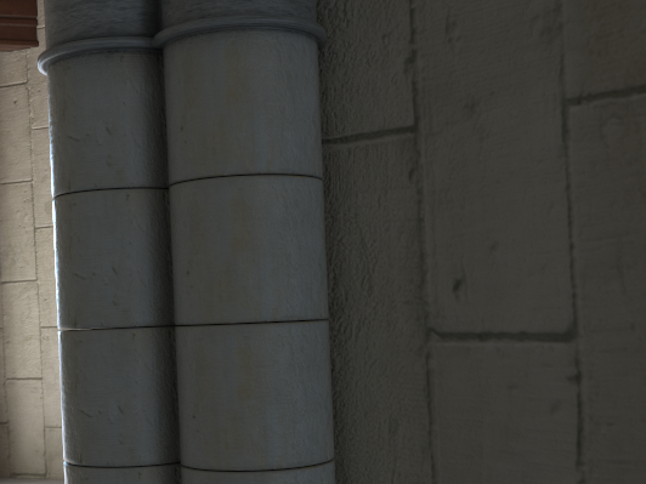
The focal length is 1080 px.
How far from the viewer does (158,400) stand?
5.79 ft

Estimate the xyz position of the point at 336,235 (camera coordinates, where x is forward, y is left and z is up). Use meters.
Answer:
(1.86, -0.02, 0.01)

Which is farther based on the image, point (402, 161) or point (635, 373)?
point (402, 161)

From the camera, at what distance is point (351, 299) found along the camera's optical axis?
6.04 feet

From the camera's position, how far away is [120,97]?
178 cm

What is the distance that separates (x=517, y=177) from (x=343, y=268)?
35cm

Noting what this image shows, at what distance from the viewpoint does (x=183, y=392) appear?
5.66 ft

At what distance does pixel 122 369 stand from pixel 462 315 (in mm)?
557

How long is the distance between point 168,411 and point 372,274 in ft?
1.35

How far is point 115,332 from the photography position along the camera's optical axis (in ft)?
5.76

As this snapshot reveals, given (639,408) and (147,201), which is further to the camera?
(147,201)

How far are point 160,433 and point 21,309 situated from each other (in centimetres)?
574

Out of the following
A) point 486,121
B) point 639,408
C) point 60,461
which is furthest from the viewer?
point 60,461

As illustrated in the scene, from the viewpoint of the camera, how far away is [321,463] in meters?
1.73

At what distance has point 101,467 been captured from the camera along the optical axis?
1.75 metres

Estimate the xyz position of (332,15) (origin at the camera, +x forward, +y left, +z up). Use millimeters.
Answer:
(1880, -13, 385)

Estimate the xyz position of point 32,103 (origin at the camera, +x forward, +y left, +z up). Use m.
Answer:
(7.24, 1.97, 0.94)

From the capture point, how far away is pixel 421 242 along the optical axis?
1.76 meters

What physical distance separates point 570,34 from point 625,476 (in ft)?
2.08

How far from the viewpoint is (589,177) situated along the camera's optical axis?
1.59 meters

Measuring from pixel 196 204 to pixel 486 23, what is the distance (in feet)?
1.71

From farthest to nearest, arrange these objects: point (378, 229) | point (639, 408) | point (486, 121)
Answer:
point (378, 229) → point (486, 121) → point (639, 408)
